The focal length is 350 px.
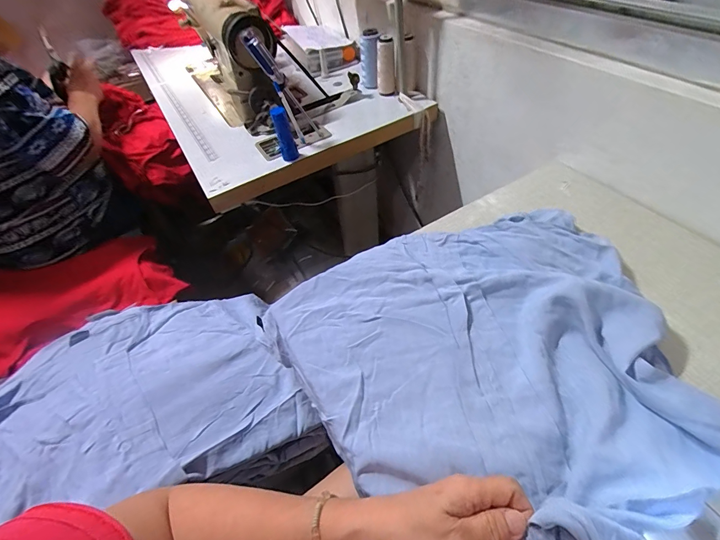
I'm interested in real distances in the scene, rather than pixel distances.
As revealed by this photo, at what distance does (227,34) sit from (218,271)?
101.3cm

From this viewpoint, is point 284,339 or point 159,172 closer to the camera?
point 284,339

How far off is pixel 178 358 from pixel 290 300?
0.22 meters

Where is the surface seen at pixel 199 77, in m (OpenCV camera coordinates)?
(-0.482, -0.578, 1.056)

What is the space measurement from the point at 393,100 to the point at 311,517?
2.647 ft

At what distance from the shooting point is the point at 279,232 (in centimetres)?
155.6

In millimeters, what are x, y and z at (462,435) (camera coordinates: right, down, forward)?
(97, 156, 332)

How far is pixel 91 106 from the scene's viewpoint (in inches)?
35.48

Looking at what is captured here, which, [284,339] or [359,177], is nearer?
[284,339]

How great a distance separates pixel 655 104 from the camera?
1.507 ft

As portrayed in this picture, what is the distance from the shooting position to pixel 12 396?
1.582 feet

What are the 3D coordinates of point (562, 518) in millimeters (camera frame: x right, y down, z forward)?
(140, 172, 243)

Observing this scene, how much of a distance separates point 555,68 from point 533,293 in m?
0.38

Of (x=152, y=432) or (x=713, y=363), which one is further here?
(x=152, y=432)

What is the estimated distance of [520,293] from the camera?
1.411ft

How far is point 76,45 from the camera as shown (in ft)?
4.19

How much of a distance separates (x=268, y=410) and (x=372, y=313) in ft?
0.76

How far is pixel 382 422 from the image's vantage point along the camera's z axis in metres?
0.36

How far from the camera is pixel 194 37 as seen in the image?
1081mm

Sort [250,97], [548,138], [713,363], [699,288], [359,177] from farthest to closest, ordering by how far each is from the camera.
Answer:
[359,177] → [250,97] → [548,138] → [699,288] → [713,363]

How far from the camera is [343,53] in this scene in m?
0.95

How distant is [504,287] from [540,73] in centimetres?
38.1

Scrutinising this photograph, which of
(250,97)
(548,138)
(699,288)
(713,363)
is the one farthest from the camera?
(250,97)
